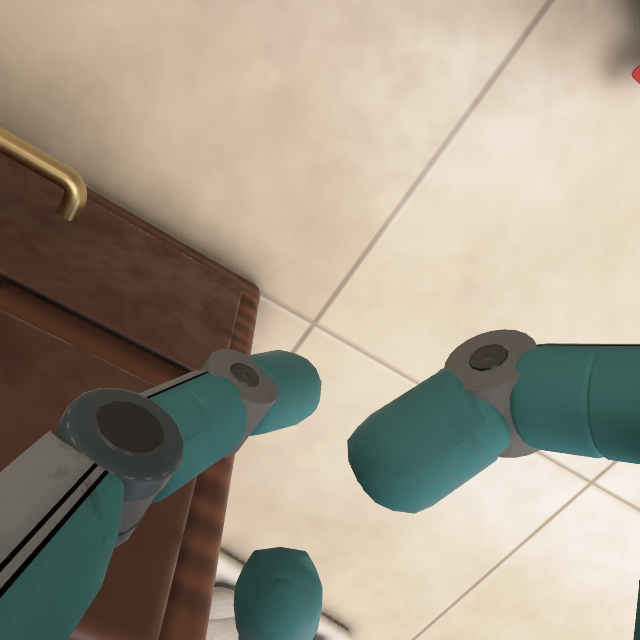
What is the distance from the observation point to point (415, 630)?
34.31 inches

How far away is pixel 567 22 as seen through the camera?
488mm

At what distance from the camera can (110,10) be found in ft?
1.549

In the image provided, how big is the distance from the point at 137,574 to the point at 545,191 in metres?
0.508

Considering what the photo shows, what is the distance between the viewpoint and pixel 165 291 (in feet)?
1.449

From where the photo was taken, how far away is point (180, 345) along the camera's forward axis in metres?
0.393

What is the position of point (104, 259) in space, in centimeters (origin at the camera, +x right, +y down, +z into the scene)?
(-16.8, -4.7, 42.6)

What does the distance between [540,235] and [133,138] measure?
0.424 metres

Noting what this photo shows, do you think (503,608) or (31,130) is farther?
(503,608)

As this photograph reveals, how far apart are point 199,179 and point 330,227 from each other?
14.0cm

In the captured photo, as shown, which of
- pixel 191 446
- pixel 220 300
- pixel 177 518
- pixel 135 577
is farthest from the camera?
pixel 220 300

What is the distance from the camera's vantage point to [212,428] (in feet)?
0.376

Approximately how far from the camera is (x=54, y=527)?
7.4cm

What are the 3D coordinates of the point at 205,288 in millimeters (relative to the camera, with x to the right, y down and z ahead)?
(-102, -28, 487)

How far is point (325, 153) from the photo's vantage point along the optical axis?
532 mm

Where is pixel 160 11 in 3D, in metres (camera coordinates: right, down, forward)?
(-0.138, -0.268, 0.474)

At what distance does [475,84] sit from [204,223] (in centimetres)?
29.4

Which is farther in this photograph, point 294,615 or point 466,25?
point 466,25

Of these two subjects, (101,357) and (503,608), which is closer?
(101,357)

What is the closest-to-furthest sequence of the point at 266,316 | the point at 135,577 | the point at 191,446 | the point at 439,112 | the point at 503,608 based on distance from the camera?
the point at 191,446, the point at 135,577, the point at 439,112, the point at 266,316, the point at 503,608

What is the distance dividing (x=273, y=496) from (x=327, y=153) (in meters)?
0.452

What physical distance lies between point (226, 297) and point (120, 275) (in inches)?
4.08

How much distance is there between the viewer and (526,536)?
78.3 centimetres
